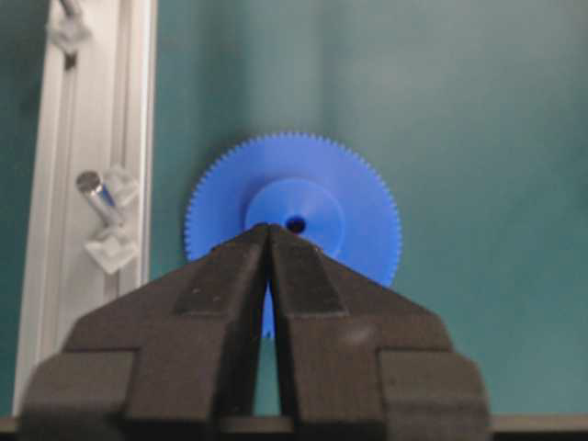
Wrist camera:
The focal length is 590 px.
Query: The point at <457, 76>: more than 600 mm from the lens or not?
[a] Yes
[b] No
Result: [b] No
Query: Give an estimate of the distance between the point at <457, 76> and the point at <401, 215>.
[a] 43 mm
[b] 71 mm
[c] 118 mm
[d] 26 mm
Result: [c] 118 mm
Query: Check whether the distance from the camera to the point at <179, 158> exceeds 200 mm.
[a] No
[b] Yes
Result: [b] Yes
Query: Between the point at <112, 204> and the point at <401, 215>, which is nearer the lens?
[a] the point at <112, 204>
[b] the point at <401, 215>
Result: [a] the point at <112, 204>
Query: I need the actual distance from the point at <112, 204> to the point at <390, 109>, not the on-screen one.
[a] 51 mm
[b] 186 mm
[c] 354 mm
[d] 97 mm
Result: [b] 186 mm
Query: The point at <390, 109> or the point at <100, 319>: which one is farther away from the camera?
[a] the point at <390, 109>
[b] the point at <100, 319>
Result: [a] the point at <390, 109>
